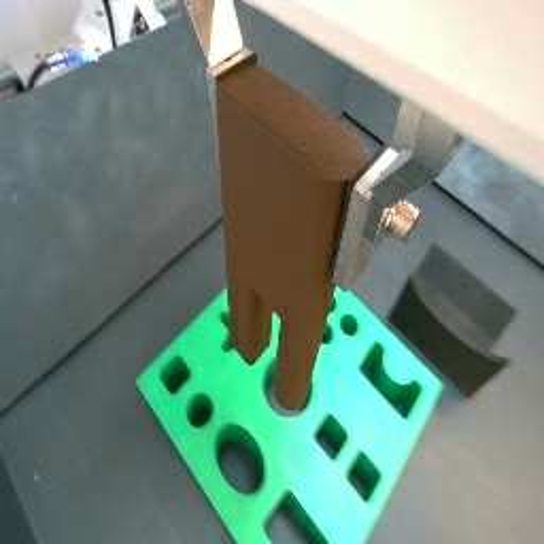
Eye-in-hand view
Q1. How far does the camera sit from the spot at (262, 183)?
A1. about 0.142 m

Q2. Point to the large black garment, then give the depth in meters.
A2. no large black garment visible

